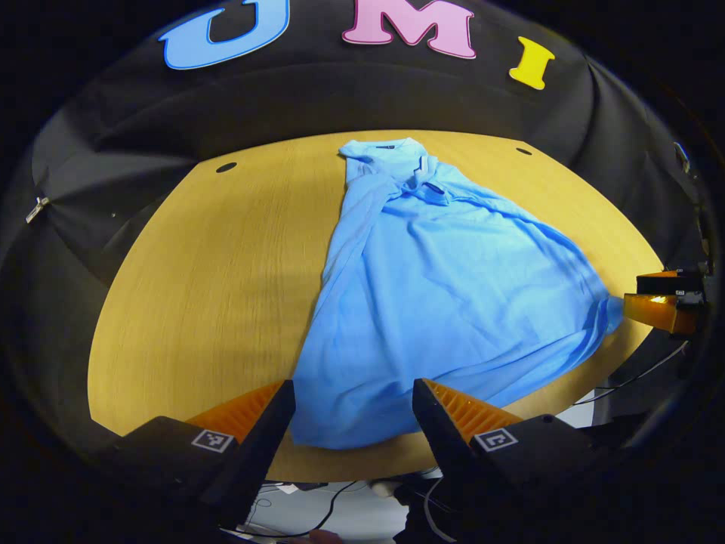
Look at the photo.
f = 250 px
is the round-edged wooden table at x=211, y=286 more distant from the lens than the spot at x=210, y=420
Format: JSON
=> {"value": true}
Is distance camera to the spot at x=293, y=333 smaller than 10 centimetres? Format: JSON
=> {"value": false}
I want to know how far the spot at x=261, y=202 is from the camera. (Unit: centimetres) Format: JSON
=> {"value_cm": 32.8}
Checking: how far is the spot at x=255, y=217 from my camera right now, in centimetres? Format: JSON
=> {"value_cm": 30.1}
